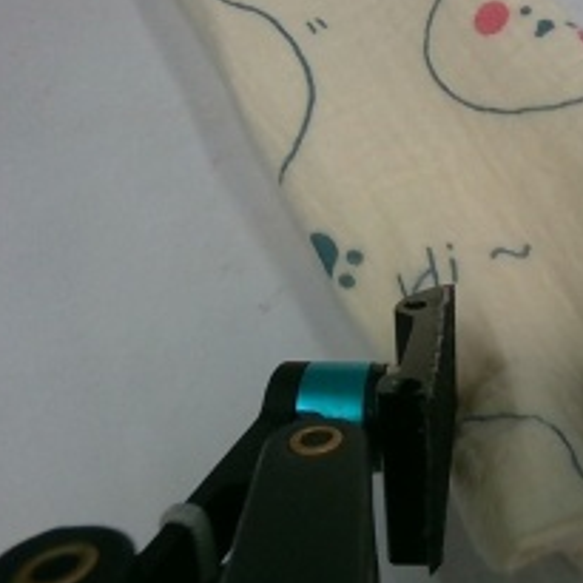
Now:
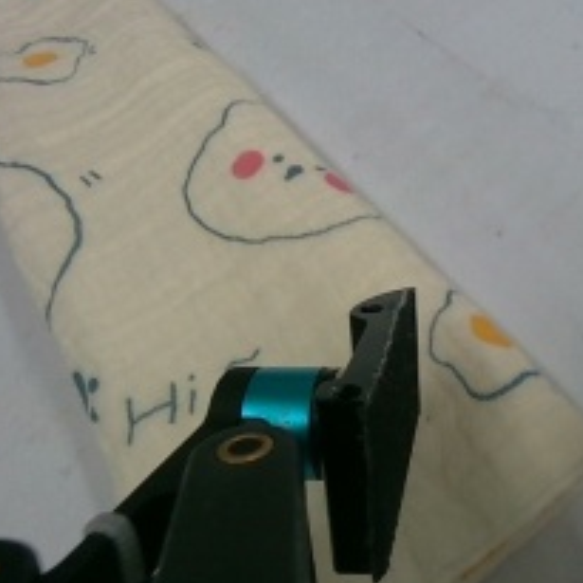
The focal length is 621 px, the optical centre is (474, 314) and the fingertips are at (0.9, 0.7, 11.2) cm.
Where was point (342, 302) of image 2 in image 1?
out of view
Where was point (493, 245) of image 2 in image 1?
out of view
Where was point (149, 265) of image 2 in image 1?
[393, 128]
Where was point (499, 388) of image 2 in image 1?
out of view
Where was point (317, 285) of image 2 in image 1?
[582, 164]
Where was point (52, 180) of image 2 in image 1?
[279, 25]
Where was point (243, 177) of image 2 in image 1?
[488, 33]
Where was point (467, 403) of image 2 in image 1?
out of view
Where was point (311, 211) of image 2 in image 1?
[568, 76]
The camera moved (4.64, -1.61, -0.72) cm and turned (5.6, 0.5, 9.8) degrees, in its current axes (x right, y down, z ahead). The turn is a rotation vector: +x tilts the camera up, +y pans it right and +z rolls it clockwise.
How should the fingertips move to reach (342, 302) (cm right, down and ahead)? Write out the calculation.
In image 1: out of view, so can't triangulate
Estimated depth ≈ 11.4 cm
Right of the camera = (x - centre x) · depth / focal length = (342 - 474) · 11.4 / 621 = -2.4 cm
Down from the camera = (y - centre y) · depth / focal length = (302 - 314) · 11.4 / 621 = -0.2 cm
From the fingertips = (right, down, depth) - fingertips = (-2.4, -0.2, 11.4) - (0.9, 0.7, 11.2) = (-3.3, -0.9, 0.2) cm
Is that point where the fingertips would close? maybe
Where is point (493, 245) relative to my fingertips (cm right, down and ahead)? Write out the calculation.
In image 1: out of view, so can't triangulate
Estimated depth ≈ 14.6 cm
Right of the camera = (x - centre x) · depth / focal length = (493 - 474) · 14.6 / 621 = 0.4 cm
Down from the camera = (y - centre y) · depth / focal length = (245 - 314) · 14.6 / 621 = -1.6 cm
From the fingertips = (right, down, depth) - fingertips = (0.4, -1.6, 14.6) - (0.9, 0.7, 11.2) = (-0.5, -2.3, 3.4) cm
Is that point where the fingertips would close? no
